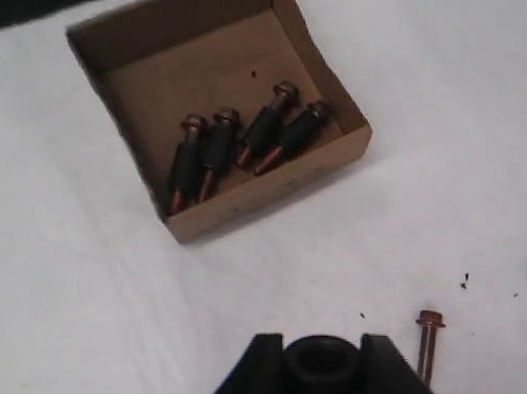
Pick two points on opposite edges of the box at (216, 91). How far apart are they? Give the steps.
Physical span ~ 15.0 cm
Edges: (125, 139), (311, 42)
Span in the image = sqrt((311 - 125)**2 + (139 - 42)**2) = 210 px
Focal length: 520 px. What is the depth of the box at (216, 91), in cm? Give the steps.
Depth = focal length * physical span / span in the image = 520 * 15.0 / 210 = 37.1 cm
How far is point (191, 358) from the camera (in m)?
0.35
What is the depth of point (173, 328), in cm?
35.8
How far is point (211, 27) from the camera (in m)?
0.39
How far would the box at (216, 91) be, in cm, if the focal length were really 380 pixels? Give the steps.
Depth = focal length * physical span / span in the image = 380 * 15.0 / 210 = 27.1 cm
